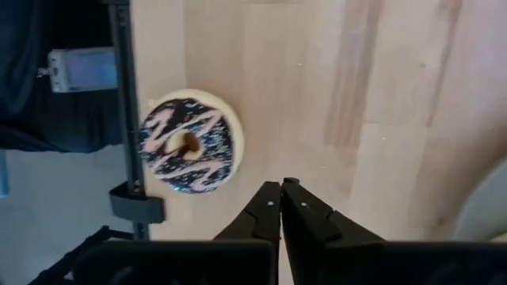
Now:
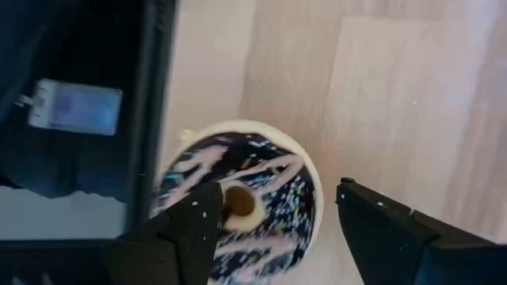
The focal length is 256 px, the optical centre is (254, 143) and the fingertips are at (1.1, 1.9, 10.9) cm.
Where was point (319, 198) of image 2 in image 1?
[237, 134]
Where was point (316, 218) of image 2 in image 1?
[235, 146]
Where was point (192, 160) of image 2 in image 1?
[154, 119]
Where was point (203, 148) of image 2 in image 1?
[159, 111]
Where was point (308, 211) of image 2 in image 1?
[228, 143]
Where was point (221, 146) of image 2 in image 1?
[170, 109]
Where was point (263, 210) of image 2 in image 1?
[202, 145]
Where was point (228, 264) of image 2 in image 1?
[187, 180]
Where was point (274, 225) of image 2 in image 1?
[209, 153]
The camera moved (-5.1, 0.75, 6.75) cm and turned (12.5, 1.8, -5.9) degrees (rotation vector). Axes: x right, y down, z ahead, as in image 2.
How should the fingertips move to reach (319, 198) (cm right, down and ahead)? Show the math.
Same point in image 1: (237, 134)
Lens distortion: small
With the camera's turn undone = (237, 134) rotated by (-12.5, -1.8, 5.9) degrees = (227, 188)
Parallax in x = 227 - 319 = -92 px
Pixels from centre = 227 - 254 = -27 px
Depth = (focal length * move right - pixels from centre * move ahead) / parallax = (256 * (-5.1) - (-27) * 6.75) / (-92) = (-1305.6 - (-182.25)) / (-92) = -1123.35 / (-92) = 12.2 cm
Right of the camera = (x - centre x) * depth / focal length = (319 - 254) * 12.2 / 256 = 3.1 cm
Down from the camera = (y - centre y) * depth / focal length = (198 - 143) * 12.2 / 256 = 2.6 cm
From the fingertips = (right, down, depth) - fingertips = (3.1, 2.6, 12.2) - (1.1, 1.9, 10.9) = (2.0, 0.7, 1.3) cm
Between the fingers? maybe
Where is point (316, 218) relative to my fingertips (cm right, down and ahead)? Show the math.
Same point in image 1: (235, 146)
Lens distortion: small
With the camera's turn undone = (235, 146) rotated by (-12.5, -1.8, 5.9) degrees = (223, 200)
Parallax in x = 223 - 316 = -93 px
Pixels from centre = 223 - 254 = -31 px
Depth = (focal length * move right - pixels from centre * move ahead) / parallax = (256 * (-5.1) - (-31) * 6.75) / (-93) = (-1305.6 - (-209.25)) / (-93) = -1096.35 / (-93) = 11.8 cm
Right of the camera = (x - centre x) * depth / focal length = (316 - 254) * 11.8 / 256 = 2.9 cm
Down from the camera = (y - centre y) * depth / focal length = (218 - 143) * 11.8 / 256 = 3.5 cm
From the fingertips = (right, down, depth) - fingertips = (2.9, 3.5, 11.8) - (1.1, 1.9, 10.9) = (1.8, 1.6, 0.9) cm
Between the fingers? no
